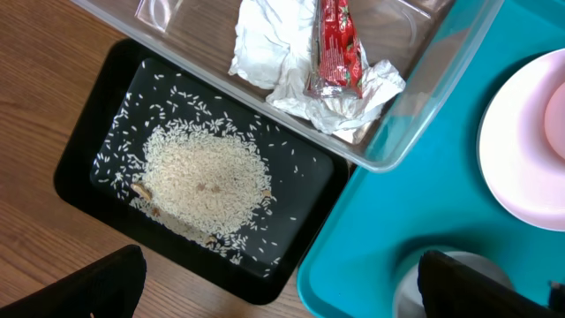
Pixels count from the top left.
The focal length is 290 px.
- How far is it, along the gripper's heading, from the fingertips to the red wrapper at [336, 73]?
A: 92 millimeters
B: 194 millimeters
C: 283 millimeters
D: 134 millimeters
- B: 194 millimeters
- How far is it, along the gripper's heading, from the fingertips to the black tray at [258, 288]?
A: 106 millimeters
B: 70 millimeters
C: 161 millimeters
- C: 161 millimeters
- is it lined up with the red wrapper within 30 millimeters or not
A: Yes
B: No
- B: No
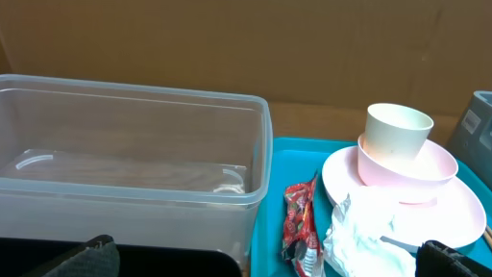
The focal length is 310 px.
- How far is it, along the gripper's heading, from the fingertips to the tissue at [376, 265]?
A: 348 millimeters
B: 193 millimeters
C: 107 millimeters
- C: 107 millimeters
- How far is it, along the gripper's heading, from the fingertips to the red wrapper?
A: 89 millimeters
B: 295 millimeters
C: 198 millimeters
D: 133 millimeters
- D: 133 millimeters
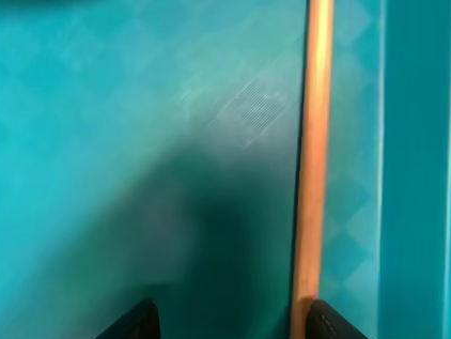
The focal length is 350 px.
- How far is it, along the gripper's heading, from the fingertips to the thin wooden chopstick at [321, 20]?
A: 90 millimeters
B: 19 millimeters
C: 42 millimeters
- C: 42 millimeters
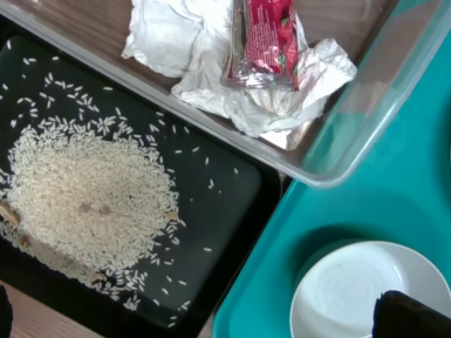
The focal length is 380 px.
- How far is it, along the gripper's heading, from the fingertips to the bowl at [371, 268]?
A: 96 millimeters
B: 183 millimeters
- B: 183 millimeters
